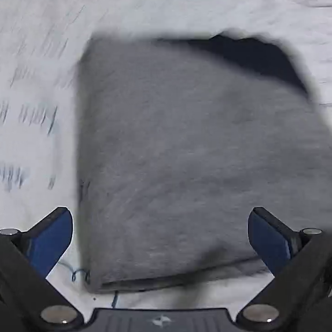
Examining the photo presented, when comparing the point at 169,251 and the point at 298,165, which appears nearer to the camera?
the point at 169,251

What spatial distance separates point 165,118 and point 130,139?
0.104 feet

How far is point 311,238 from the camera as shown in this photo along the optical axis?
0.098m

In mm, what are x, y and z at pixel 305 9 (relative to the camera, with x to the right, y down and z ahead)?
(287, -311, 606)

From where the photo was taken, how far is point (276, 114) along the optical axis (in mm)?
238

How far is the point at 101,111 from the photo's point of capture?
21.4 cm

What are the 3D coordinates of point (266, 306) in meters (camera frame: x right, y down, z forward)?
(0.021, 0.030, 0.065)

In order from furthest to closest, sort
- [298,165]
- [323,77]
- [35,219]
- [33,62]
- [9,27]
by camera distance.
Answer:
[323,77]
[9,27]
[33,62]
[298,165]
[35,219]

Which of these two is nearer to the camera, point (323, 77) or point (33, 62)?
point (33, 62)

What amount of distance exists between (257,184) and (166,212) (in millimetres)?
66

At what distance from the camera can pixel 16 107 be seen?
0.245 meters

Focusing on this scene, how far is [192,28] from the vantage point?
1.376 feet

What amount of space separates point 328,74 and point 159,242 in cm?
35.6

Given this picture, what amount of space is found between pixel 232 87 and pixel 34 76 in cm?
17.1

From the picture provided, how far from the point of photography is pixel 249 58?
0.301 meters

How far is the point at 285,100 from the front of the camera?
0.811ft

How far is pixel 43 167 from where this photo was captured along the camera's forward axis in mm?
209

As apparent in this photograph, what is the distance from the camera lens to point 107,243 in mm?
153

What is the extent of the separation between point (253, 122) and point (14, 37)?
0.269 meters

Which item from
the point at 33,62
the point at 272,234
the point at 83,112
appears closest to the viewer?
the point at 272,234

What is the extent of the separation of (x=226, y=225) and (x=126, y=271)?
0.064 meters

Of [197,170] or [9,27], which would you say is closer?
[197,170]

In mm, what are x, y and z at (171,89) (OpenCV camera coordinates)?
(4, -55, 244)
